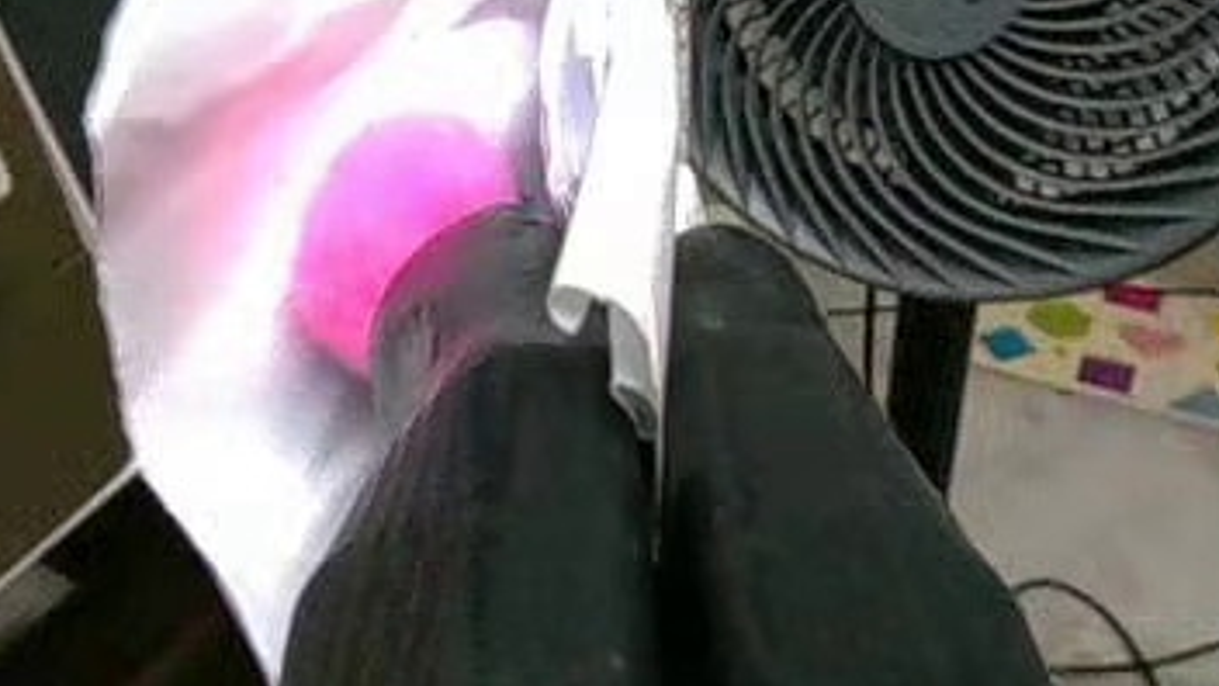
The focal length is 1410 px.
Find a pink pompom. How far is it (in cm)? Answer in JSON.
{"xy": [406, 178], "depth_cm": 11.3}
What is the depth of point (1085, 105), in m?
0.479
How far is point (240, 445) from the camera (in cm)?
11.5
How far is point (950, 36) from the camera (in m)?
0.486
